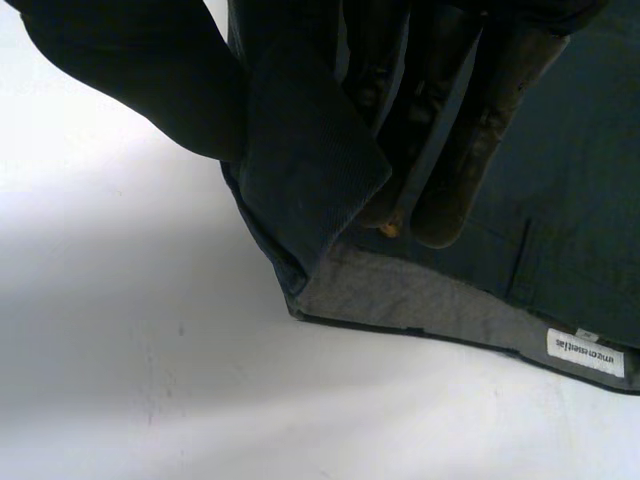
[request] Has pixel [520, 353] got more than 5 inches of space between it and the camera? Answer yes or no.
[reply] yes
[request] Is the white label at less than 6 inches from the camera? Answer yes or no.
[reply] no
